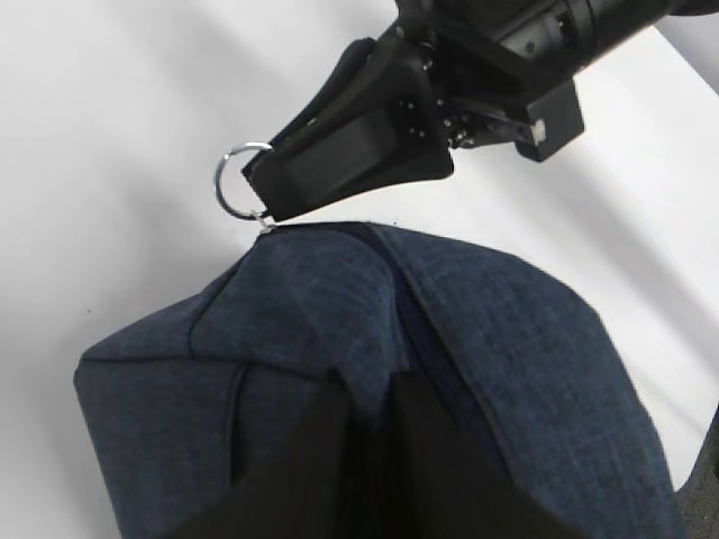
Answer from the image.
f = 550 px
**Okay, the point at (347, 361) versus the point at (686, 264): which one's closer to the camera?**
the point at (347, 361)

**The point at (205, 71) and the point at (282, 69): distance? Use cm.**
approx. 5.3 cm

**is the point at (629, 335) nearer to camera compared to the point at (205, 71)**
nope

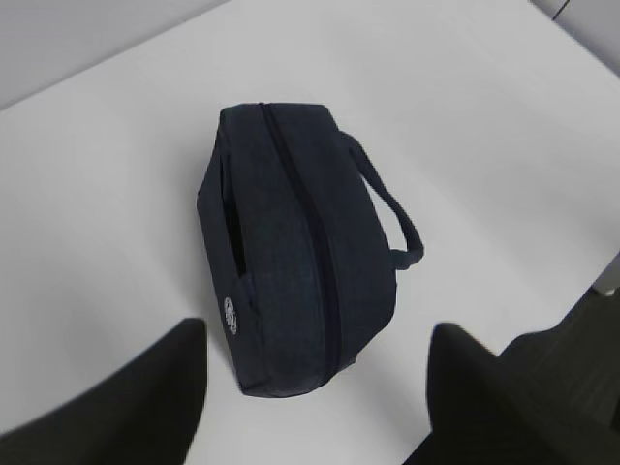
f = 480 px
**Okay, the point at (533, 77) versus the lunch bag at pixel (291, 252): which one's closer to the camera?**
the lunch bag at pixel (291, 252)

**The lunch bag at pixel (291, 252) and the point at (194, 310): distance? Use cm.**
approx. 20.2 cm

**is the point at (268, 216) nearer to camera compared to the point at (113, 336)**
yep

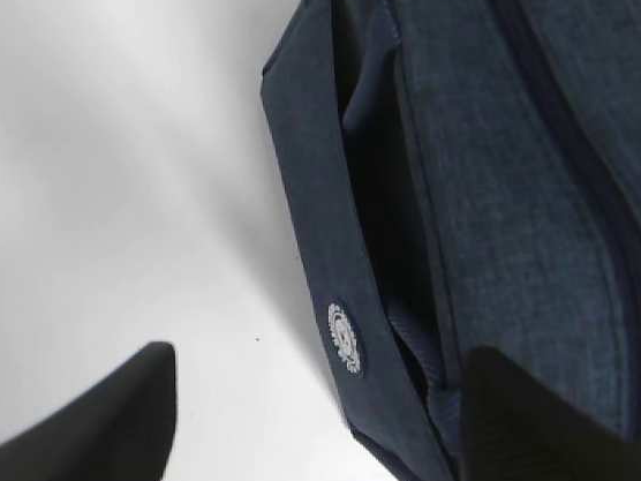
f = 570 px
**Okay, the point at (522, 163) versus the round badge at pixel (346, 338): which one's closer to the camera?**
the point at (522, 163)

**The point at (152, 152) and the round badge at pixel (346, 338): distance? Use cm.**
approx. 16.8 cm

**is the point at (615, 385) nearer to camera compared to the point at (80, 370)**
yep

